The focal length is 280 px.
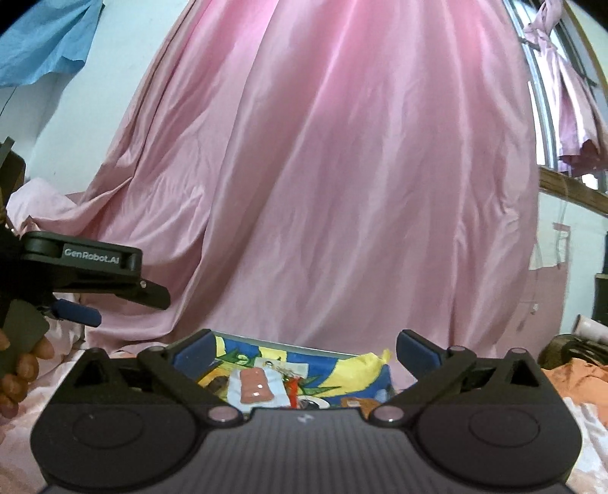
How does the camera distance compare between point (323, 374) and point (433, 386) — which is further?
point (323, 374)

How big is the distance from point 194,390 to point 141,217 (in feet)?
1.839

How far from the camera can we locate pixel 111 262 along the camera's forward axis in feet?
0.453

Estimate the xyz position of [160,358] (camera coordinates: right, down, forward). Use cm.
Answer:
(-4.7, 3.1, 7.9)

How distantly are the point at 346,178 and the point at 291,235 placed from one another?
0.541 ft

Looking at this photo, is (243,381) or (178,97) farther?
(178,97)

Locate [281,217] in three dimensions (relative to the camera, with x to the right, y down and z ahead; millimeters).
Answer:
(-54, -100, 598)

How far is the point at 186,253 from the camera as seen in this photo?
464mm

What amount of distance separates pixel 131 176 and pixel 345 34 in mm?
651

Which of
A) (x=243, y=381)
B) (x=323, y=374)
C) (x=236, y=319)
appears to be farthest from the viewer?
(x=236, y=319)

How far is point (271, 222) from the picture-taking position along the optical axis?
0.600m

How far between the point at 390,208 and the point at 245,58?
0.520 metres

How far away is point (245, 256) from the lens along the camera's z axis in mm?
597

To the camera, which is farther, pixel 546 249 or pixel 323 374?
pixel 546 249

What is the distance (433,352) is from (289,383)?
313mm

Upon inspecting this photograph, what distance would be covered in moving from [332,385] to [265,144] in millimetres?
461

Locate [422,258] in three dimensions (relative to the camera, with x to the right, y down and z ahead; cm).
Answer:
(24.1, -1.1, 55.1)

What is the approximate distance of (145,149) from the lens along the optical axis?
495mm

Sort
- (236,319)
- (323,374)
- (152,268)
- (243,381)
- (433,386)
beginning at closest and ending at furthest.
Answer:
(433,386) → (243,381) → (152,268) → (323,374) → (236,319)

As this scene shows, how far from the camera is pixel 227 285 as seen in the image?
58.7 centimetres

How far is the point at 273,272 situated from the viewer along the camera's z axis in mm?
580

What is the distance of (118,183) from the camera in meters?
0.474

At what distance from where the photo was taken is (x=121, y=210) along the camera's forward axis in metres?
0.507
